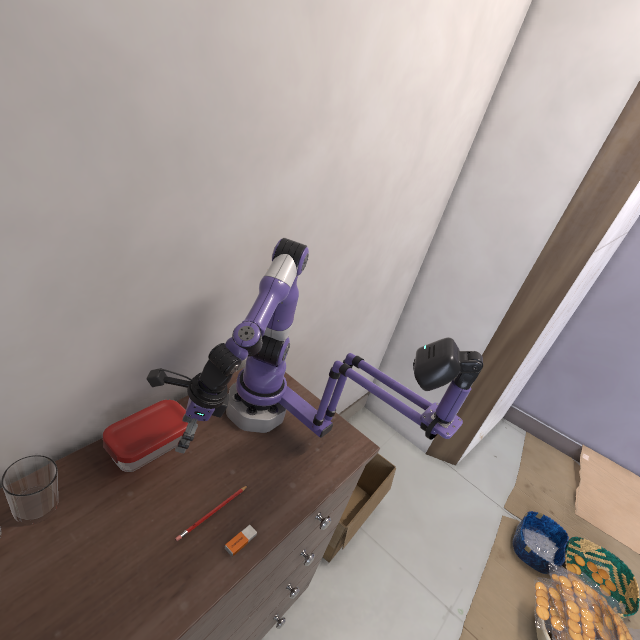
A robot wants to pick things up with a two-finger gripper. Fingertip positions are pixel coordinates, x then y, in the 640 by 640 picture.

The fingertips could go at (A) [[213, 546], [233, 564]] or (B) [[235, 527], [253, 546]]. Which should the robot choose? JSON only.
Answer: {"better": "B", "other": "slips"}

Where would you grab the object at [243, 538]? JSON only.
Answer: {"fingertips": [[232, 530], [250, 549]]}

